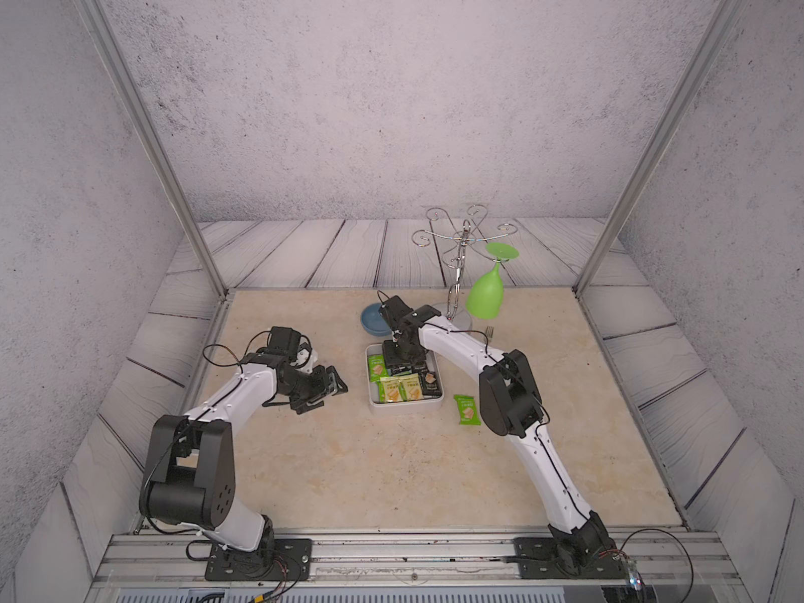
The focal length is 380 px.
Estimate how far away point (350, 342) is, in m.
1.098
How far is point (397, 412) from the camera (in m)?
0.953
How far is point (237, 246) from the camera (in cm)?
114.8
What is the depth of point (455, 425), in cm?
93.6
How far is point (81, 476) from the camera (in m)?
0.681
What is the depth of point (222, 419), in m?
0.488
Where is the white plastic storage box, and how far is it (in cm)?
(433, 405), 95.5 cm
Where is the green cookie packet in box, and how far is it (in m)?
(377, 365), 1.012 m
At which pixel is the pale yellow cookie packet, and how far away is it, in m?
(410, 385), 0.971 m
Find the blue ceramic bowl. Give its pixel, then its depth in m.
(373, 320), 1.136 m
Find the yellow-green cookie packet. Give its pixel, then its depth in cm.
(393, 392), 95.9 cm
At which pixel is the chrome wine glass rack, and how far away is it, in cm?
(461, 238), 90.5 cm
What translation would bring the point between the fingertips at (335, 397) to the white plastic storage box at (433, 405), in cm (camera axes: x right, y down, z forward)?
23.9, 3.4, 6.1
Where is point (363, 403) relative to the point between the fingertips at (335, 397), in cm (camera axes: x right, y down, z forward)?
6.0, 3.2, 7.9
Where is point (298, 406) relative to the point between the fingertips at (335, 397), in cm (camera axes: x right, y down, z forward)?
-7.1, 0.2, -8.1
